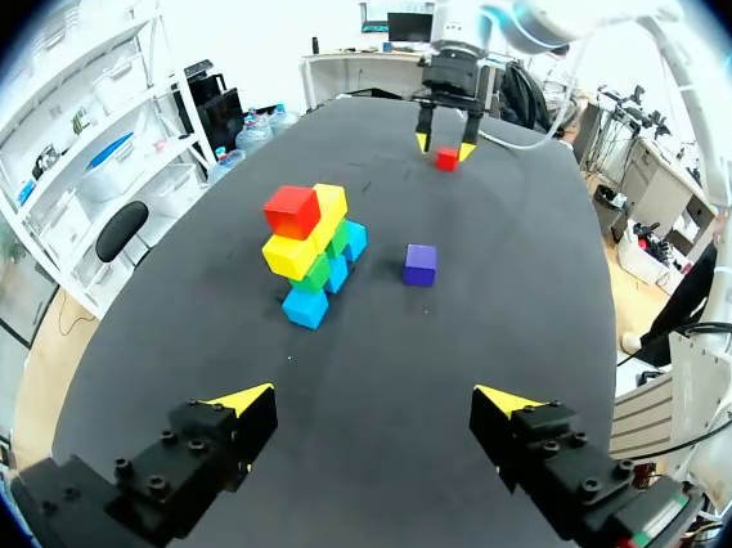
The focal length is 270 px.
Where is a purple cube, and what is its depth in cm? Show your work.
Location: (420, 264)
Edges: (418, 286), (423, 245)
Apparent size = sqrt((423 - 418)^2 + (286 - 245)^2) = 41 px
Real size: about 4.2 cm
Depth = focal length * real size / apparent size = 270 * 4.2 / 41 = 27.7 cm
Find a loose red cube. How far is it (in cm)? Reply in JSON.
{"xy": [447, 160], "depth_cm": 39.1}
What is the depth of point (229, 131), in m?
1.432
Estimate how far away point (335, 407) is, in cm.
21.5
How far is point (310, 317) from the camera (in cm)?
24.1
